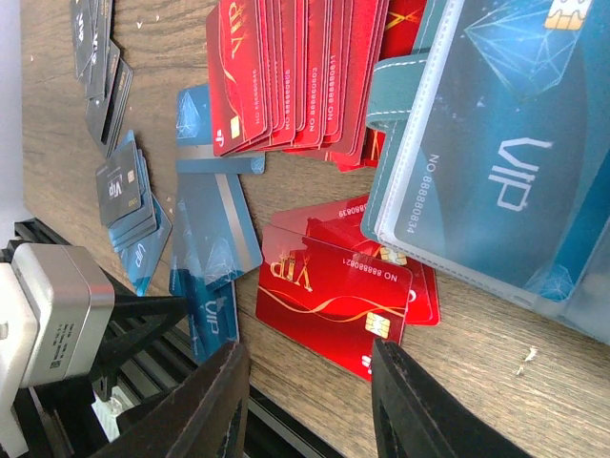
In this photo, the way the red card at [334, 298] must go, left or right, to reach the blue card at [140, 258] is left.
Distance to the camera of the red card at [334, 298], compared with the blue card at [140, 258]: closer.
